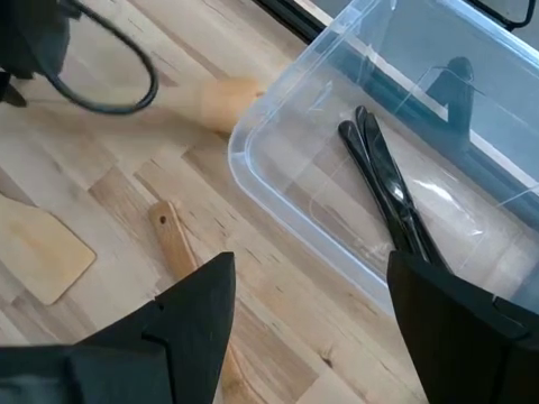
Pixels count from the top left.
How far is the pale wooden utensil at (177,251) from my fingertips?
26.5 cm, roughly.
